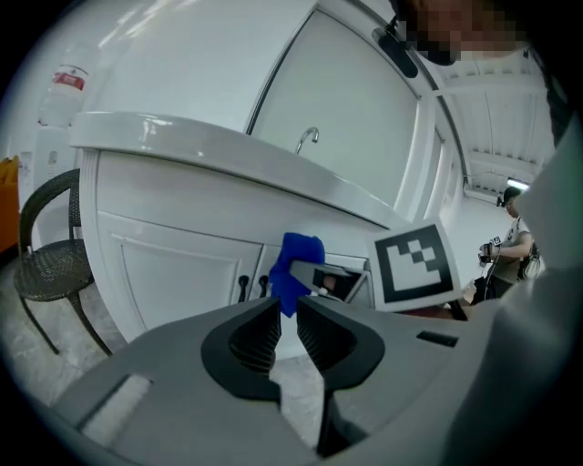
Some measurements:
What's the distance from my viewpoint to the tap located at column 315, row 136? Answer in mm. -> 464
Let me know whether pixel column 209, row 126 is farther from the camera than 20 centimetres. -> No
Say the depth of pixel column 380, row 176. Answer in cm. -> 109.4
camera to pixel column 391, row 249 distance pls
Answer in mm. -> 94
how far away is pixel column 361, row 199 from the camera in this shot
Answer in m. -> 0.236
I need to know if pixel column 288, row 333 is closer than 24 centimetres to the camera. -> No
